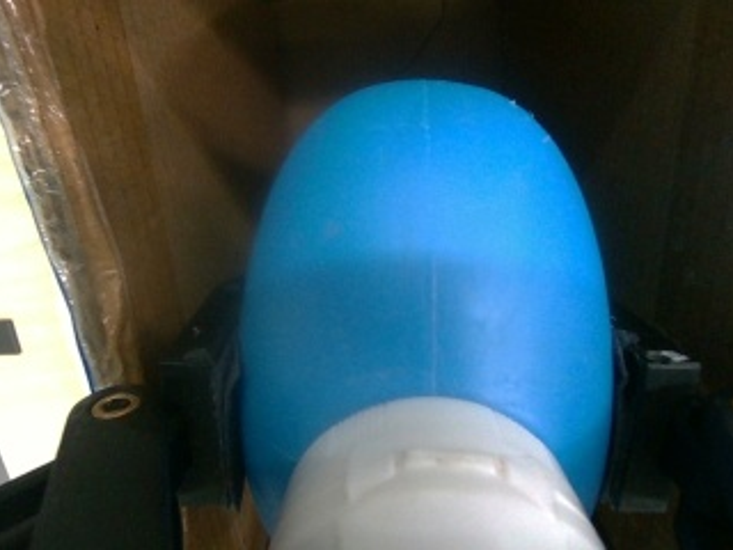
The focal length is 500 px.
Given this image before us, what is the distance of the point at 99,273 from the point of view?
0.225ft

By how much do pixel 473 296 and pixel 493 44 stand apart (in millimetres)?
169

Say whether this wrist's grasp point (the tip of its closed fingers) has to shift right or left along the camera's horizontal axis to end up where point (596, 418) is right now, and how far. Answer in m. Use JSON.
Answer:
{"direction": "right", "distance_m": 0.028}

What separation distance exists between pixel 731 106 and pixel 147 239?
9.4 cm

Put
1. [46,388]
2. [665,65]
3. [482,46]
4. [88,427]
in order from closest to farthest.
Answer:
[88,427] < [665,65] < [482,46] < [46,388]

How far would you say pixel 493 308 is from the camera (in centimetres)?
7.0

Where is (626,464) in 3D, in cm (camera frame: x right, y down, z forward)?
(4.1, 3.0, 7.8)

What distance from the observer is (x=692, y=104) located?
87 millimetres

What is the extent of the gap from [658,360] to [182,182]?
0.089m

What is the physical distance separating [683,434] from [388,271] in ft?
0.163

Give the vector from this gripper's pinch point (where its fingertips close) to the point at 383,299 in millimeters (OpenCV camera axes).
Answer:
(-4, -4, -44)

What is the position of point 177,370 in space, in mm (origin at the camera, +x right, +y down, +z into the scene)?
(-26, 13, 68)

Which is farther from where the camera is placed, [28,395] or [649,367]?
[28,395]

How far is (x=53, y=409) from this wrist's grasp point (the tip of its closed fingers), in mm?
271

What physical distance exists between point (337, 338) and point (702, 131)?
71 mm

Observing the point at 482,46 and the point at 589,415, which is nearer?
the point at 589,415

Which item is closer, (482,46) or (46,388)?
(482,46)

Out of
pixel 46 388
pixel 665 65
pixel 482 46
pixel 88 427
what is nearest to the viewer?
pixel 88 427

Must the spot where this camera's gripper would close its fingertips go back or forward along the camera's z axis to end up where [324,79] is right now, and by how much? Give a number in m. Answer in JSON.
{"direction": "forward", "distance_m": 0.096}

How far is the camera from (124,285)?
7.3 centimetres

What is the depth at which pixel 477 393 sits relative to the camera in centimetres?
6.8

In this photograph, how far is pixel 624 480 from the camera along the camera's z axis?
0.259 feet

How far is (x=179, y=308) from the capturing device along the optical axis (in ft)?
0.251

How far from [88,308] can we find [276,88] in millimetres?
153

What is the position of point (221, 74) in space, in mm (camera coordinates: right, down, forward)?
(-38, -52, 128)

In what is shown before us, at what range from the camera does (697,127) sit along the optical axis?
8.6 cm

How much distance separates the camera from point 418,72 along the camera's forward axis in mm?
210
